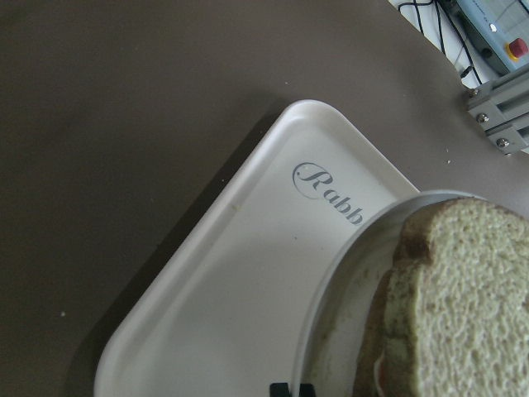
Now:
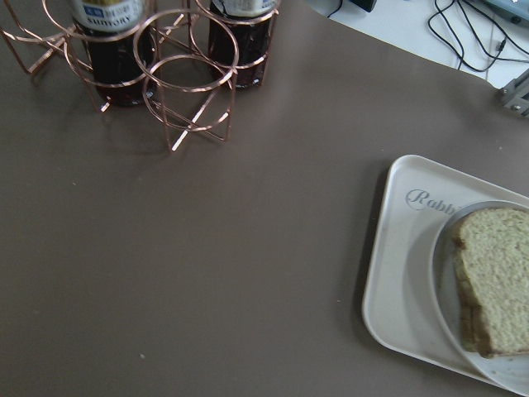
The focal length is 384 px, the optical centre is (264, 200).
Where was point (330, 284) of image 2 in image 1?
[63, 275]
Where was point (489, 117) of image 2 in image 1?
[447, 115]
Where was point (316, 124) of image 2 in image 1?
out of view
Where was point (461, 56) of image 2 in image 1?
hidden
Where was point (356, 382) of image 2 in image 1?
out of view
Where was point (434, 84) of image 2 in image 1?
[392, 38]
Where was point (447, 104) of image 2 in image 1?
[400, 72]
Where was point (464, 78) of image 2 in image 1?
[430, 50]
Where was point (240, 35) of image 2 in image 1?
out of view
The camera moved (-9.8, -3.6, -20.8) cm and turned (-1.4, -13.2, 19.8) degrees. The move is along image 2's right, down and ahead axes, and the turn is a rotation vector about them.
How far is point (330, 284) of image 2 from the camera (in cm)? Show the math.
Match in image 1: (63, 275)
Lens distortion: small
With the camera's turn undone = (63, 275) rotated by (1.4, 13.2, -19.8) degrees = (196, 304)
Parallax in x = 196 - 330 = -134 px
Pixels from centre = 196 - 264 = -68 px
Depth = (focal length * move right - pixels from centre * move ahead) / parallax = (384 * (-9.8) - (-68) * (-20.8)) / (-134) = (-3763.2 - 1414.4) / (-134) = -5177.6 / (-134) = 38.6 cm
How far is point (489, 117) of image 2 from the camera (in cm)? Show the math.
Match in image 1: (447, 115)
Lens distortion: small
With the camera's turn undone = (447, 115) rotated by (1.4, 13.2, -19.8) degrees = (521, 10)
Parallax in y = 10 - 117 = -107 px
Pixels from centre = 10 - 200 = -190 px
Depth = (focal length * move down - pixels from centre * move ahead) / parallax = (384 * (-3.6) - (-190) * (-20.8)) / (-107) = (-1382.4 - 3952) / (-107) = -5334.4 / (-107) = 49.9 cm
